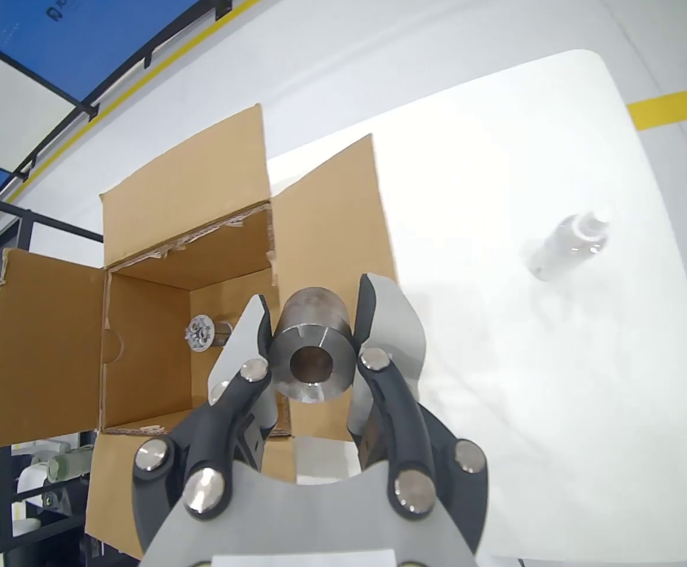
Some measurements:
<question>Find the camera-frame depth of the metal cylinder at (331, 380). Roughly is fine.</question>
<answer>11cm.</answer>
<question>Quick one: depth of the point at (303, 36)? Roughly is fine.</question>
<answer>144cm.</answer>
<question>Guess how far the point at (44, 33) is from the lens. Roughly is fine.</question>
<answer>159cm.</answer>
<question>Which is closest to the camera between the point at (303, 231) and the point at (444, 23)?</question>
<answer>The point at (303, 231).</answer>
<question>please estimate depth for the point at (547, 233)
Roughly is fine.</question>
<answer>34cm.</answer>
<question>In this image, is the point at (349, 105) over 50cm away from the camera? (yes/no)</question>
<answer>Yes.</answer>
